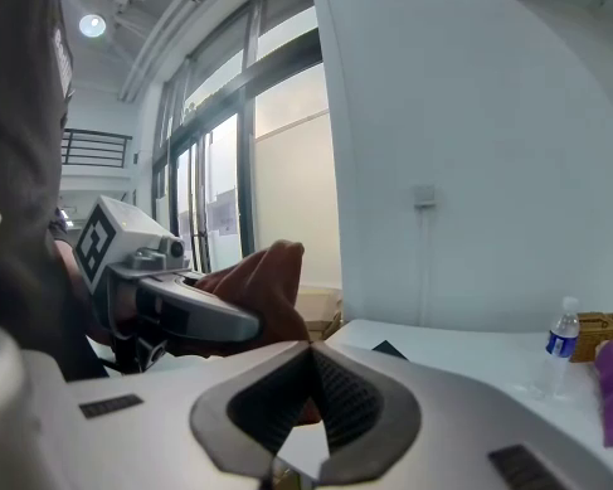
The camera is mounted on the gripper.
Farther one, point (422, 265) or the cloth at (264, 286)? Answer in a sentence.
Point (422, 265) is further away.
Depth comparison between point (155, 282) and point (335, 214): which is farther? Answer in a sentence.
I think point (335, 214).
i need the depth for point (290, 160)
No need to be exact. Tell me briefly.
About 128 centimeters from the camera.
